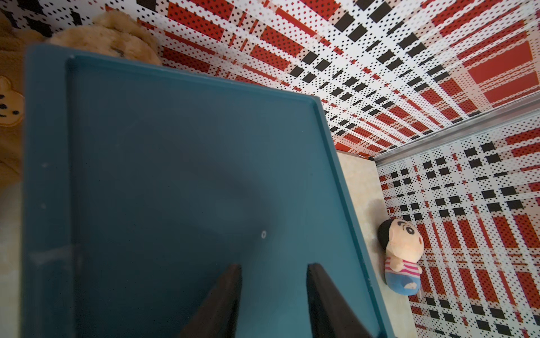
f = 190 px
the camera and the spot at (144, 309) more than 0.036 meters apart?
Yes

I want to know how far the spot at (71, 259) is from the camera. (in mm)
74 millimeters

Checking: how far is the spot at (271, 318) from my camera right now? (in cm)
10.2 centimeters

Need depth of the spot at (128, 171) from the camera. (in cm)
9.4 centimeters

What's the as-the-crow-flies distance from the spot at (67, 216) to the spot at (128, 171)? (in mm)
27 millimeters

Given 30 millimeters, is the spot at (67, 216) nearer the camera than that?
No

